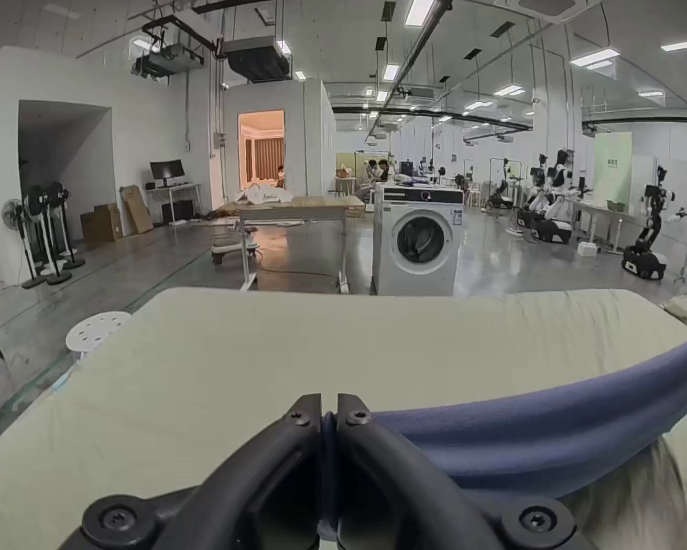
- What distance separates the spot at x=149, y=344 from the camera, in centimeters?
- 60.3 centimeters
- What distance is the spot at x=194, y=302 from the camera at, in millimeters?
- 837 millimeters
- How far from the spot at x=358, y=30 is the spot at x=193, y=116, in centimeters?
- 532.5 centimeters
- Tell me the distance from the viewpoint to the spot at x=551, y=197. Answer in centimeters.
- 418.0 centimeters
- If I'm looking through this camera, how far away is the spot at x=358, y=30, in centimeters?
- 656.8 centimeters
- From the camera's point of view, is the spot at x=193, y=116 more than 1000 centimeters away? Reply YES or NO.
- NO
